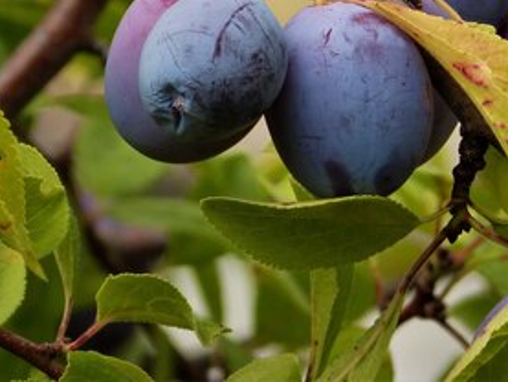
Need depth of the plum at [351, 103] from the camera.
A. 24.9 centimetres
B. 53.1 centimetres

B

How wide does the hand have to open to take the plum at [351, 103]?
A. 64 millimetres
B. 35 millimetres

B

